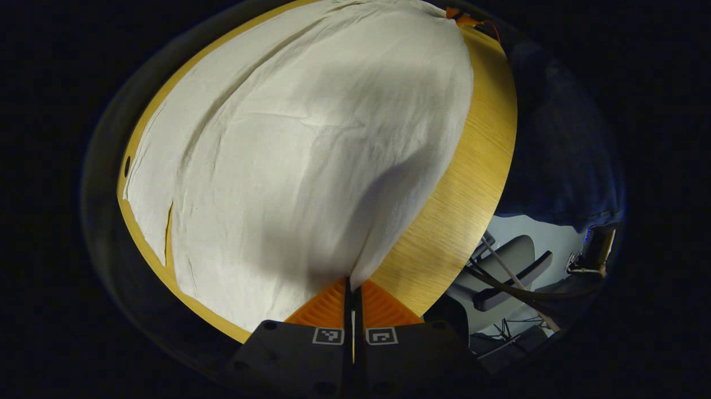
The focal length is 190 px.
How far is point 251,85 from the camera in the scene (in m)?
0.114

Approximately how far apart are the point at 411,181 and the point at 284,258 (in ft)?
0.364

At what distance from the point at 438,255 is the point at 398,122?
11.4cm

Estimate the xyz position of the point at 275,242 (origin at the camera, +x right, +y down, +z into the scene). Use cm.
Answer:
(-5.9, 3.5, 12.1)

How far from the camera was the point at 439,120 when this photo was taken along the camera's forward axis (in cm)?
11.4

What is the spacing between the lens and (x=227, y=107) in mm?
114

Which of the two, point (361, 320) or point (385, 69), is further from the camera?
point (385, 69)

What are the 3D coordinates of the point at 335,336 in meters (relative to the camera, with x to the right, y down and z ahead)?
(-0.009, 0.068, 0.059)

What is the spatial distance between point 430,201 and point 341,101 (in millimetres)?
104

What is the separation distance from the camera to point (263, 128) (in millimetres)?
116

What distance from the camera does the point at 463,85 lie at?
110mm

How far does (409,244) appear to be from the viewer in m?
0.121

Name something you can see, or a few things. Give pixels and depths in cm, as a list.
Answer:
- wooden table (472,184): 11.7 cm

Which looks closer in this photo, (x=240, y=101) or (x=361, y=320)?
(x=361, y=320)

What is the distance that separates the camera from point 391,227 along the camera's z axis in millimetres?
119

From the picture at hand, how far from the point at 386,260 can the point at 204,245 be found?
0.162 m

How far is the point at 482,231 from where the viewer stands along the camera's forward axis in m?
0.119

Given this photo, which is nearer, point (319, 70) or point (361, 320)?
point (361, 320)
